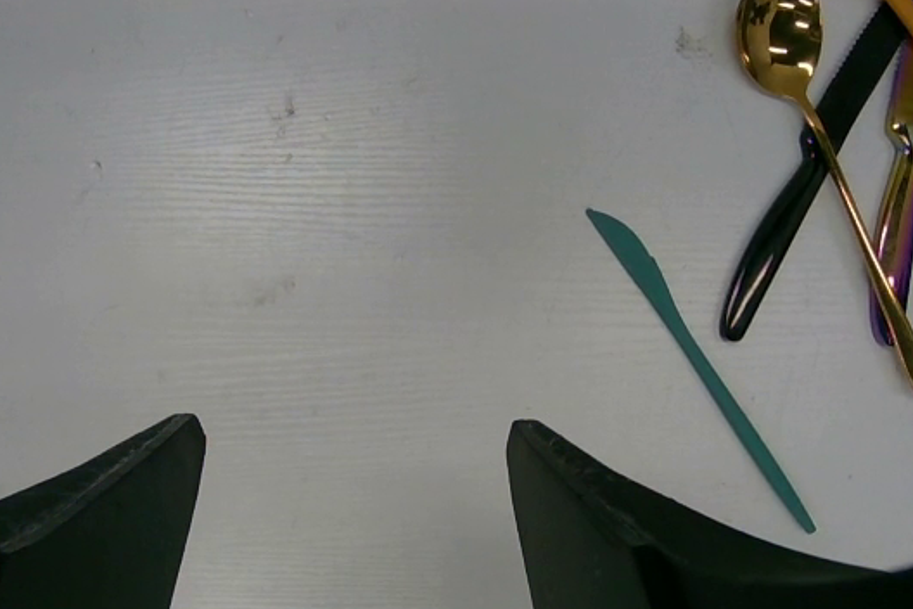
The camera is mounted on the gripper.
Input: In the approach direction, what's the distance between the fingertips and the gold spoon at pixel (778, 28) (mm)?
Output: 221 millimetres
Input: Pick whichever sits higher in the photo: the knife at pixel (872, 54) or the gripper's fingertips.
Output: The knife at pixel (872, 54)
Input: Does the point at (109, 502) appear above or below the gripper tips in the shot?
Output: Below
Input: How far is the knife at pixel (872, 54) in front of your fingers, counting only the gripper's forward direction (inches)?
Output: 9.0 inches
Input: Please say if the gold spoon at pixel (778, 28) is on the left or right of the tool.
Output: Right
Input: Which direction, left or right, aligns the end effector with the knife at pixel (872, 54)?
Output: Right
